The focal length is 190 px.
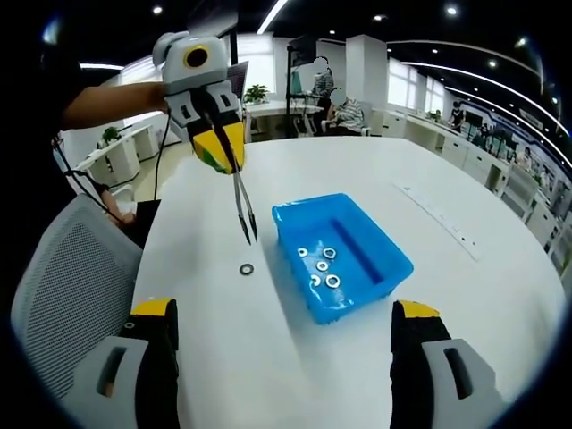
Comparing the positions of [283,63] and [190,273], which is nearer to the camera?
[190,273]

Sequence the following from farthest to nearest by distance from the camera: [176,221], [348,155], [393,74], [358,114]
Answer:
1. [393,74]
2. [358,114]
3. [348,155]
4. [176,221]

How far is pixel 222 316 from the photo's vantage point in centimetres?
18.8

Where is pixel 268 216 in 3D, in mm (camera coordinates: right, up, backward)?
(-33, 4, -333)

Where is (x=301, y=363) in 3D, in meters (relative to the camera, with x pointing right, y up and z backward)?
(0.014, -0.144, -0.147)

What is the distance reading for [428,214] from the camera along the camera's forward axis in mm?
335

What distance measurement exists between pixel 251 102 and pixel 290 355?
3258 millimetres

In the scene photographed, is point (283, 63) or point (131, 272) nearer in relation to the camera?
point (131, 272)

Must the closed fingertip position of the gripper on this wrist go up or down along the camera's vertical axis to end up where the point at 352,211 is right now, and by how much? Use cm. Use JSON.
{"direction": "up", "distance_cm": 7.3}

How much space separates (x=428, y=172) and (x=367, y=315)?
59.2 cm

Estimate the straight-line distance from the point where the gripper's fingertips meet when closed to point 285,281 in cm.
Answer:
10.6

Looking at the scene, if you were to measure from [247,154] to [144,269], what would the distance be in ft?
1.60

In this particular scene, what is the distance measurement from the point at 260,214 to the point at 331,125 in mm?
2206

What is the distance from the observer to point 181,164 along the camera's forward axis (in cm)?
56.5

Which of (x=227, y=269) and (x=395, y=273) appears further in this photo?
(x=227, y=269)

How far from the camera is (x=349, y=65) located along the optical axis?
2937mm

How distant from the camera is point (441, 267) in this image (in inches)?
8.79

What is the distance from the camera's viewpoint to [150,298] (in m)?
0.19

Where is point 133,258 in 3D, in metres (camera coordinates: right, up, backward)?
(-0.267, -0.069, -0.243)

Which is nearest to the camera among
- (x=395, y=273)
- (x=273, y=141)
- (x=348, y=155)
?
(x=395, y=273)

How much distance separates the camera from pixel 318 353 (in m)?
0.16

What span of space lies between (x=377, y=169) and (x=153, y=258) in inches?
23.32

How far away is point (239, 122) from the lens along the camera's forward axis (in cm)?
16.5

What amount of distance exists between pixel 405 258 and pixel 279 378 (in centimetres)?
18.7

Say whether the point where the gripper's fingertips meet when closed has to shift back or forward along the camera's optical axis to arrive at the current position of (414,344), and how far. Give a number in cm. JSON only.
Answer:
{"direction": "back", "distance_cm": 7.1}

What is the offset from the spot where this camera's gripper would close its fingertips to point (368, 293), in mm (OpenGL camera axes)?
(73, -9, -31)

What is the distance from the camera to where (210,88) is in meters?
0.17
